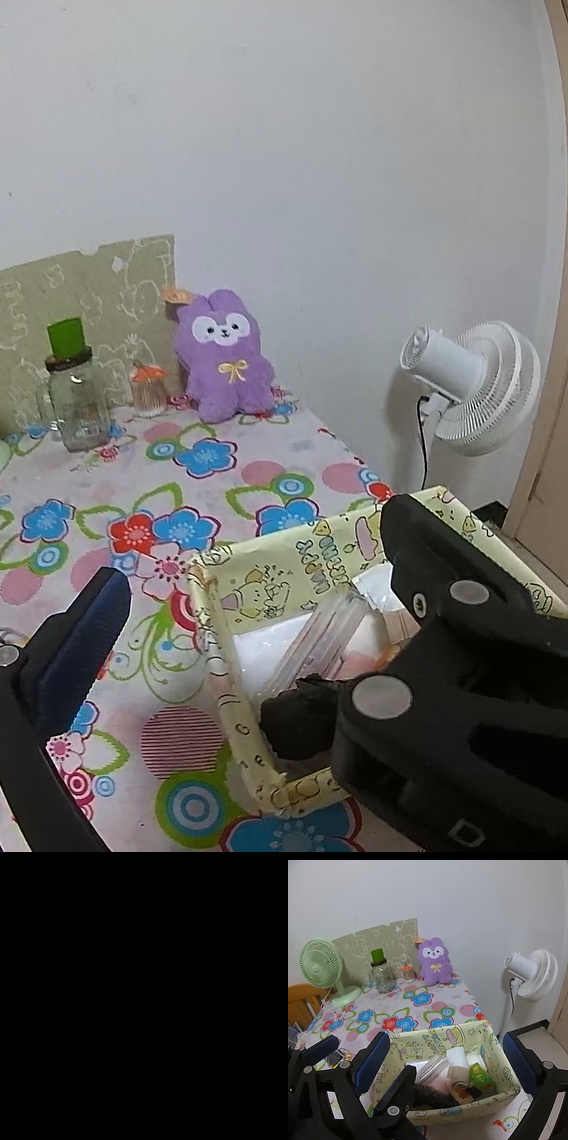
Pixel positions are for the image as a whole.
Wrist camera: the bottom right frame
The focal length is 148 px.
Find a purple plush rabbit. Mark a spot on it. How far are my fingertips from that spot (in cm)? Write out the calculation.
Where the fingertips would meet: at (447, 1033), depth ≈ 12.9 cm
Purple plush rabbit: at (435, 961), depth ≈ 59.7 cm
Forward = object depth - fingertip depth = 59.7 - 12.9 = 46.8 cm
Right of the fingertips ≈ -4.4 cm
Down from the fingertips ≈ -16.4 cm
Straight-line distance = √(forward² + right² + down²) = √(46.8² + (-4.4)² + (-16.4)²) = 49.8 cm
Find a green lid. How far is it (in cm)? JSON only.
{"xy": [377, 956], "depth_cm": 53.3}
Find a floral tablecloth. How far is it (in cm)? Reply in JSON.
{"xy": [411, 1006], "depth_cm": 50.0}
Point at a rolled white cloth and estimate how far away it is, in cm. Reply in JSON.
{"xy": [456, 1056], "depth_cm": 24.5}
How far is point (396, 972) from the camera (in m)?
0.714
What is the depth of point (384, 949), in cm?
64.7
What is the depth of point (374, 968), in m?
0.549
